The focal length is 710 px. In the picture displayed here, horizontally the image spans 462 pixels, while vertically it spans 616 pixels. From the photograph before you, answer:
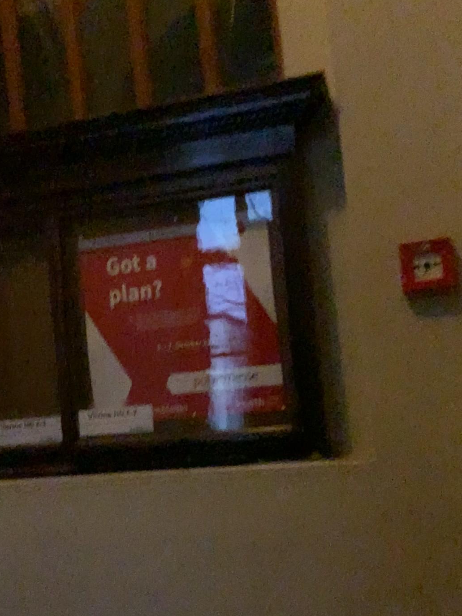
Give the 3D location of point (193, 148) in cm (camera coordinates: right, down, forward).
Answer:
(-11, -48, 217)

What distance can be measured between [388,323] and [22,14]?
6.00 feet

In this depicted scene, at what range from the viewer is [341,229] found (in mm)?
2072

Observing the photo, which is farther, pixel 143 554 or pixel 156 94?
pixel 156 94

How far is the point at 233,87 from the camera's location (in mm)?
2333

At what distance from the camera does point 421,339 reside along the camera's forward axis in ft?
6.49

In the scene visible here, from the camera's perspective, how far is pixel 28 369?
234cm

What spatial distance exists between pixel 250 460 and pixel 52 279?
85cm

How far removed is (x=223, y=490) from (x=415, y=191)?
39.8 inches

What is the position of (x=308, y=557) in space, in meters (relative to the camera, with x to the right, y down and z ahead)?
(0.22, 0.72, 2.03)

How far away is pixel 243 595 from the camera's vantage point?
6.78ft

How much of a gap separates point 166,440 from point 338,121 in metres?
1.07

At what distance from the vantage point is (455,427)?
195cm

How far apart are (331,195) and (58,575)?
1450 millimetres

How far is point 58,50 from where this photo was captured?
2.68 metres

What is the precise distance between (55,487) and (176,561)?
0.45 metres

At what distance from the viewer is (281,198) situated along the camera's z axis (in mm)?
2198

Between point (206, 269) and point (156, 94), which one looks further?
point (156, 94)

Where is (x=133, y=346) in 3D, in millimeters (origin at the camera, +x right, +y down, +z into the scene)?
(-315, 124, 2277)

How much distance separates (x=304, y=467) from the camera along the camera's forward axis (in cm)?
204
